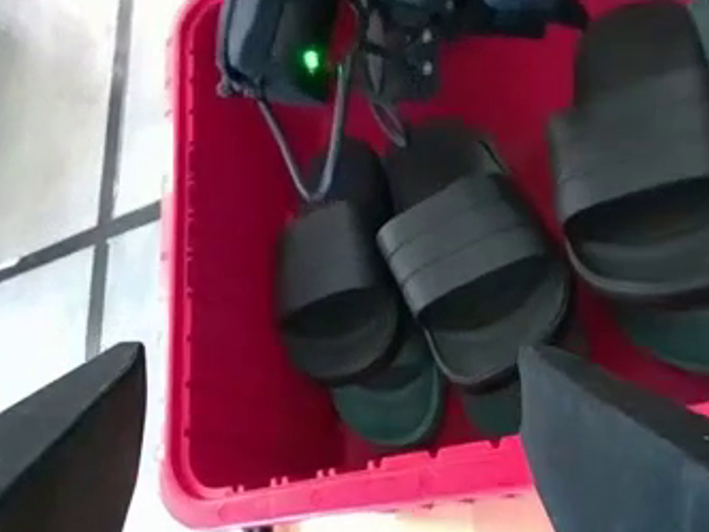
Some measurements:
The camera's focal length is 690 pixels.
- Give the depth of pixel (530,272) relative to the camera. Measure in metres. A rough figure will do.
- 0.45 metres.
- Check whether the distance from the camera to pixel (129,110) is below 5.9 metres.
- Yes.
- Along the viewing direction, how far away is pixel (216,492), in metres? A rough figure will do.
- 0.41 metres.
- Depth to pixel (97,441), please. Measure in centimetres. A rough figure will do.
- 8 centimetres.
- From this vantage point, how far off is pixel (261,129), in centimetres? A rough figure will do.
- 61 centimetres.
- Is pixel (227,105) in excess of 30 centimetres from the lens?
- Yes.
